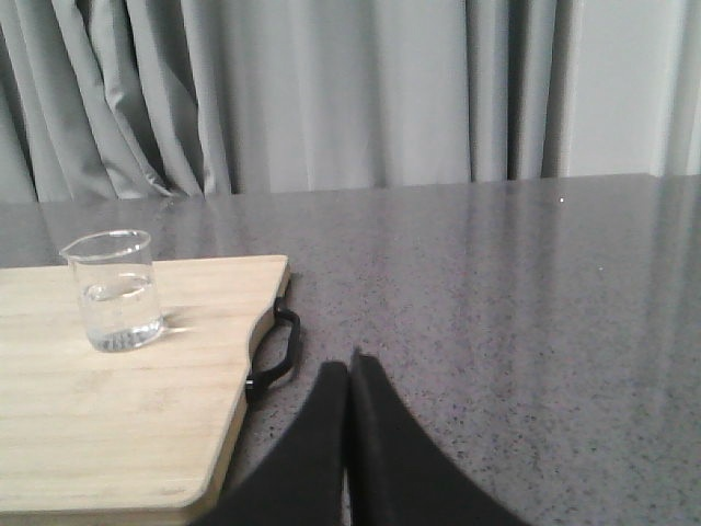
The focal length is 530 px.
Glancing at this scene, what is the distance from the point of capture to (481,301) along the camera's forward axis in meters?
0.40

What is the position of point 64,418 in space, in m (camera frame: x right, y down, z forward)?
(-0.139, 0.080, 0.260)

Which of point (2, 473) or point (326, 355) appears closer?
point (2, 473)

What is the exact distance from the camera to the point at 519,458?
244 mm

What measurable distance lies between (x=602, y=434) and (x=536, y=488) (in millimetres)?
52

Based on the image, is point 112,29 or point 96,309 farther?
point 112,29

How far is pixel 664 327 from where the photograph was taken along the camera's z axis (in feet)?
1.14

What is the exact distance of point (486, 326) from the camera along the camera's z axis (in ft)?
1.18

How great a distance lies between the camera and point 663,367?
30.5cm

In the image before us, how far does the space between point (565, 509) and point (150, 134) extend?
70.7 cm

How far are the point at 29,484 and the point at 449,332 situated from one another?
0.793 ft

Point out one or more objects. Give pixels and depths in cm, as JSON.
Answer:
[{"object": "black handle", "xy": [294, 344], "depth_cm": 33.2}]

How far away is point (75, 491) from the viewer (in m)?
0.21

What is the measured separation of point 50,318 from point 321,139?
458mm

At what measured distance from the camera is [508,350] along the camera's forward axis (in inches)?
13.01

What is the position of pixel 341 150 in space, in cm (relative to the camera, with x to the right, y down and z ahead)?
(-1.9, -14.2, 75.8)

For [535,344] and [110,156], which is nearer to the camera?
[535,344]

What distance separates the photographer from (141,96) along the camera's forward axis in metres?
0.73
